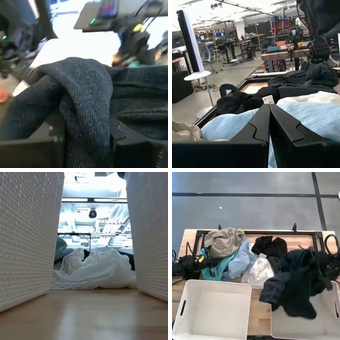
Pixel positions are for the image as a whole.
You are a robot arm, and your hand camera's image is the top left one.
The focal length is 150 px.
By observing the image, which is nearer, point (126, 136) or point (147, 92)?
point (126, 136)

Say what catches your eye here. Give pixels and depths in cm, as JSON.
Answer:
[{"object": "charcoal garment", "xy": [86, 118], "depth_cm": 7.1}]

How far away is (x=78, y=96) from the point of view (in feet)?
0.254

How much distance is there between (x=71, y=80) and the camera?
8.4 cm

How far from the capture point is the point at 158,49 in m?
0.538

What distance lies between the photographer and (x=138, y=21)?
0.551 m

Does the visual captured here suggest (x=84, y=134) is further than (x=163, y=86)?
No

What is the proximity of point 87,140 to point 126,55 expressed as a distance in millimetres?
522

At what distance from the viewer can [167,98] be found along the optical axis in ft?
0.457

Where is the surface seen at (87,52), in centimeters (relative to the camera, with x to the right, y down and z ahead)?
(1.3, -13.5, 65.6)

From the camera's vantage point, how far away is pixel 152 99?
0.137 m

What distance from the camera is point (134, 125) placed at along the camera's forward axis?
123 mm

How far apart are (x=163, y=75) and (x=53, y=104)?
0.325 feet

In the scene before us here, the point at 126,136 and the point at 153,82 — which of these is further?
the point at 153,82

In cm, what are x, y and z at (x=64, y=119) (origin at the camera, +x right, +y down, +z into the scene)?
(-1.0, 1.8, 7.9)

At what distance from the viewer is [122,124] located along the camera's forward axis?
76mm

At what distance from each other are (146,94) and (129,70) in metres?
0.025
